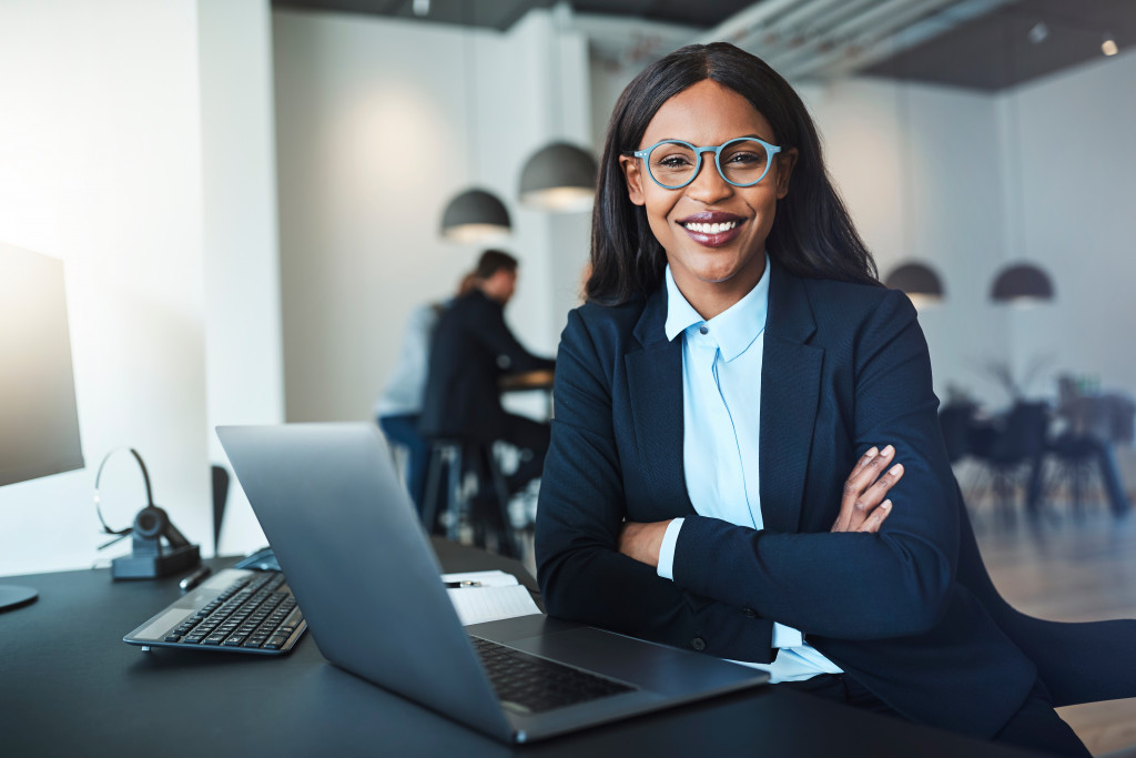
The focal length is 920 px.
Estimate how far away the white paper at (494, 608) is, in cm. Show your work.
Opposite edges: (453, 607), (533, 599)
True size ≈ 9.8 cm
Size in the image = √((533 − 453)² + (607 − 599)²) = 80 px
Distance from the camera = focal length × true size ÷ size in the image = 920 × 9.8 ÷ 80 = 112.7 cm
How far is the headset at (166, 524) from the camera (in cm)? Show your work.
Opposite edges: (116, 447), (173, 548)
True size ≈ 19.2 cm
Size in the image = √((173 − 116)² + (548 − 447)²) = 116 px
Distance from the camera = focal length × true size ÷ size in the image = 920 × 19.2 ÷ 116 = 152.3 cm
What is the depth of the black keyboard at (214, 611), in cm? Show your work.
Opposite edges: (125, 635), (300, 640)
True size ≈ 20.3 cm
Size in the image = √((300 − 125)² + (640 − 635)²) = 175 px
Distance from the camera = focal length × true size ÷ size in the image = 920 × 20.3 ÷ 175 = 106.7 cm
